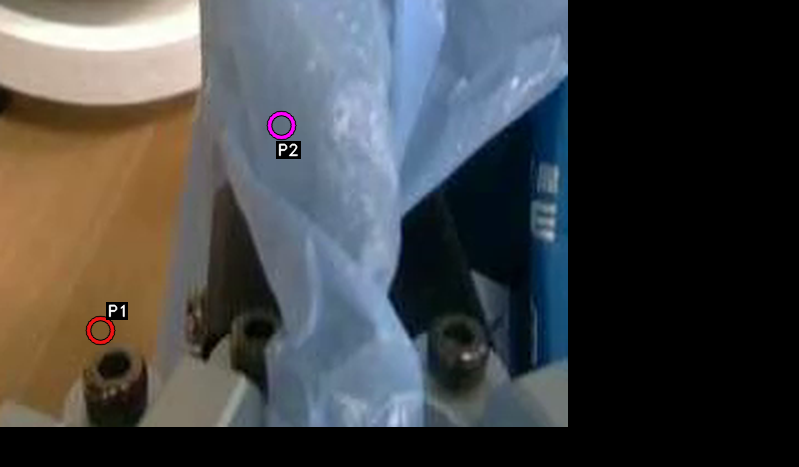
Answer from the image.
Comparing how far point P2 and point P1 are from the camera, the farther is point P1.
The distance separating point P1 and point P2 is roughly 17 inches.
